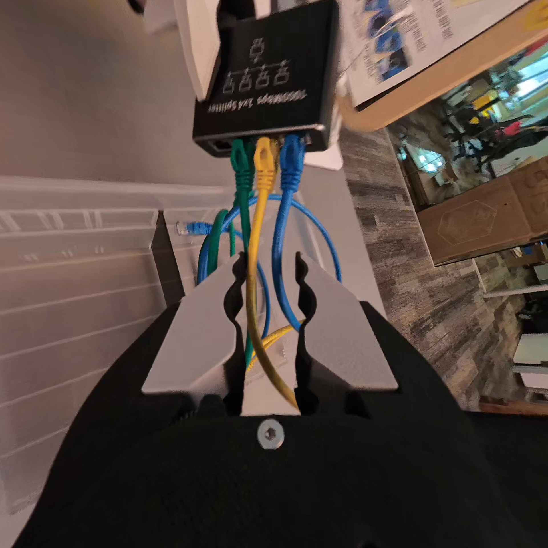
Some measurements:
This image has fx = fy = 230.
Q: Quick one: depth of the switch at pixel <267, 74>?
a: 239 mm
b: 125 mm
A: b
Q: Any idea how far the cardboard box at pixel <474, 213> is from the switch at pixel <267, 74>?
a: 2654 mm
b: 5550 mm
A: a
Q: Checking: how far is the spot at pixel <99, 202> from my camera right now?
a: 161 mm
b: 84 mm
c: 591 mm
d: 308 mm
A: a
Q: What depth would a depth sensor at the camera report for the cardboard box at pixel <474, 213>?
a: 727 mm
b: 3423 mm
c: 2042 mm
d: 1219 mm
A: c
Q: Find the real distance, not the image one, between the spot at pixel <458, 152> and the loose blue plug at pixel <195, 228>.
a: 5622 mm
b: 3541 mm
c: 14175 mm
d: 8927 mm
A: a
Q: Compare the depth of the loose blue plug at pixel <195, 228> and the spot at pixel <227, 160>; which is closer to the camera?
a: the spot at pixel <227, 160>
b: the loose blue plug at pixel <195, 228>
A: b
